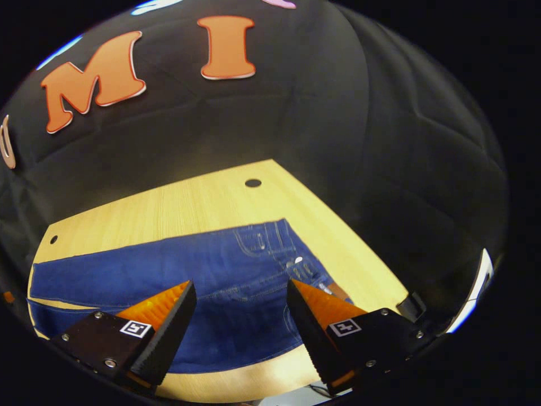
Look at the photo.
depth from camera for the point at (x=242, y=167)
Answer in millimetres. About 645 millimetres from the camera.
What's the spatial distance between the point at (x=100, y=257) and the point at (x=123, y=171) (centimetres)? About 31.9 centimetres, straight-line.
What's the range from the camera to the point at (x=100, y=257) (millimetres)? 245 millimetres.
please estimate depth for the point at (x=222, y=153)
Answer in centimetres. 55.8 centimetres, roughly.
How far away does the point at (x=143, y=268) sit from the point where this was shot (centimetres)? Depth: 27.3 centimetres.
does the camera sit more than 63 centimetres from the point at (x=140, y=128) no
